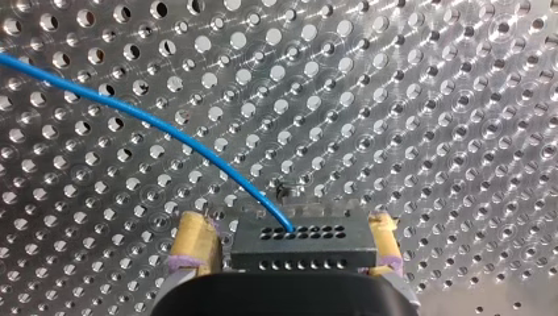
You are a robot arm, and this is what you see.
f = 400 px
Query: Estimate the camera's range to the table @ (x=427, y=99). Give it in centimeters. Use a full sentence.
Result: Along the camera's viewing axis, the table @ (x=427, y=99) is 26.0 cm out.
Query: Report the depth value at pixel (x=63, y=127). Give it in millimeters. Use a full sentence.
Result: Pixel (x=63, y=127) appears at a camera distance of 254 mm.
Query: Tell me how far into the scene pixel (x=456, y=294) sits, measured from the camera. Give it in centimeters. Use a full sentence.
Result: From where the picture was taken, pixel (x=456, y=294) is about 33.1 cm away.
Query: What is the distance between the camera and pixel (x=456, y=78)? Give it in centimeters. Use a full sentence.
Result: Pixel (x=456, y=78) lies at roughly 25.5 cm from the camera.
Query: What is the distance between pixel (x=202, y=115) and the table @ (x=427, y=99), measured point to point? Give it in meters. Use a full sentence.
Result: Pixel (x=202, y=115) and the table @ (x=427, y=99) are 0.147 m apart.
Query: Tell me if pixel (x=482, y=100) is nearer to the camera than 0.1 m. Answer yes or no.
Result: no
